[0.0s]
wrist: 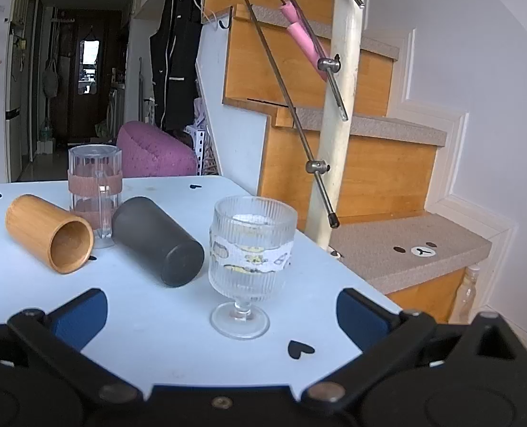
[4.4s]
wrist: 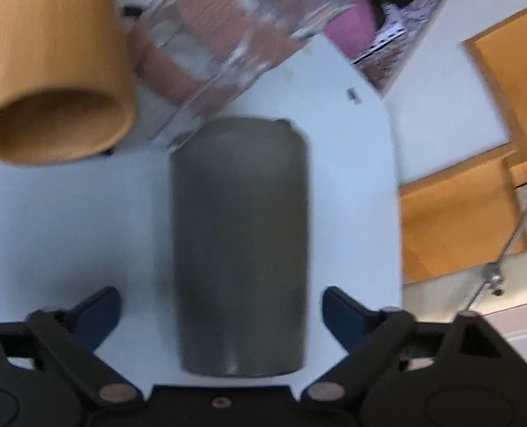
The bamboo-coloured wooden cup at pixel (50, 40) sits 0.094m from the camera.
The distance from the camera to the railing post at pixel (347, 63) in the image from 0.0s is 0.509m.
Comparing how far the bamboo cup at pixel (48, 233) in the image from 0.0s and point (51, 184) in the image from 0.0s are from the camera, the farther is point (51, 184) in the image from 0.0s.
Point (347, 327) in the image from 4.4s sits 0.114m from the camera.
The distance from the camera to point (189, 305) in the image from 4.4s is 0.146m.
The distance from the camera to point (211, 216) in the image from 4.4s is 0.144m.
